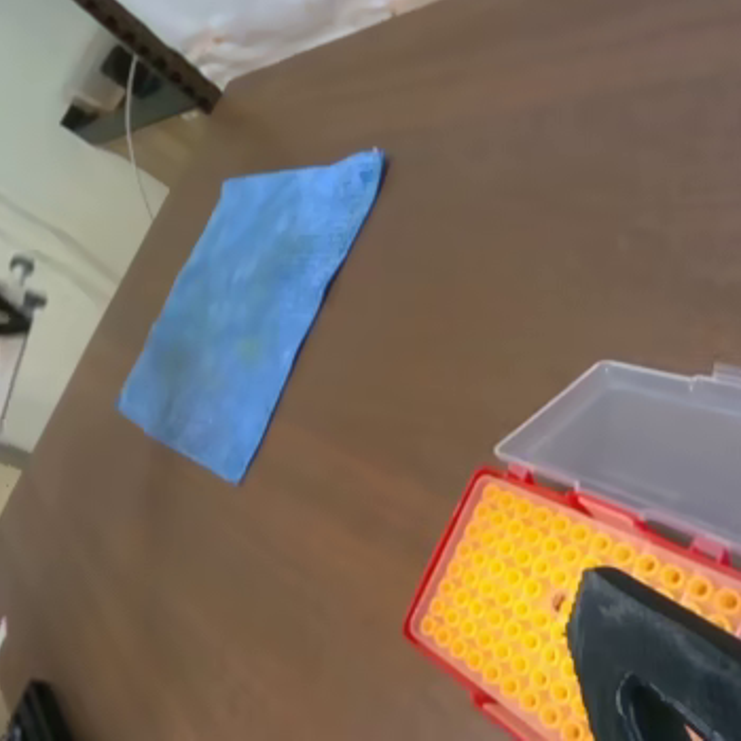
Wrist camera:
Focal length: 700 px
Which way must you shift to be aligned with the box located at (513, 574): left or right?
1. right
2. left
1.

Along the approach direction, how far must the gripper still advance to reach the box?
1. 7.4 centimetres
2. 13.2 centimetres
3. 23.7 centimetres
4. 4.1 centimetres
2.

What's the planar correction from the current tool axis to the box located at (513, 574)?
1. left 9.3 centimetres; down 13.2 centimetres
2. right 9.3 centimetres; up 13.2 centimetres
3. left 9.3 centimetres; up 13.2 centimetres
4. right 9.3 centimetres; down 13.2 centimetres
4.

